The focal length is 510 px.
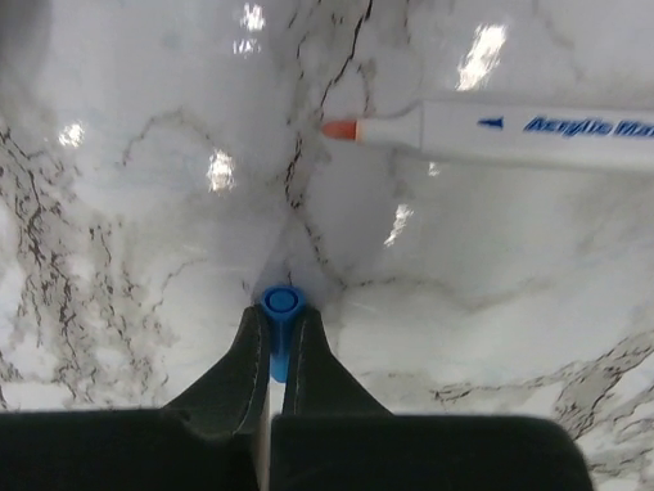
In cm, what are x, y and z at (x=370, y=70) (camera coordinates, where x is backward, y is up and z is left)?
(-10.4, 3.6, -0.9)

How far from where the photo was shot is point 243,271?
141mm

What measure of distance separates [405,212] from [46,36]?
89mm

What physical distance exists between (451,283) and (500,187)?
0.103 feet

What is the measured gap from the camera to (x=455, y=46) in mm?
100

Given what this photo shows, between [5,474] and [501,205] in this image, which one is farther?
[501,205]

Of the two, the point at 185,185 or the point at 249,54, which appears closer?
the point at 249,54

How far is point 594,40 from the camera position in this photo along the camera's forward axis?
98mm

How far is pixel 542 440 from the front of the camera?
0.034 meters

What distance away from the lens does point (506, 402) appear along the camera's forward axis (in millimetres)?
168

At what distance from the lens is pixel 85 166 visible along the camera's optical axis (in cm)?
12.4

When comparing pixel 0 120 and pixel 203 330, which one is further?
pixel 203 330

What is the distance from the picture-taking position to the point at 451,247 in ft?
0.428

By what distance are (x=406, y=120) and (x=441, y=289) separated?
52 mm

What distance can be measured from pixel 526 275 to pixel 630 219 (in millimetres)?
27

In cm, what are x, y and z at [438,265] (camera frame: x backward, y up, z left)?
(-13.5, -0.5, -2.9)

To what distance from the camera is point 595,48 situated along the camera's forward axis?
3.88 inches

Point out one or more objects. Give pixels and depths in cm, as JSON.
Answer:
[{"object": "small blue pen cap", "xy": [282, 303], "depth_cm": 14.1}]
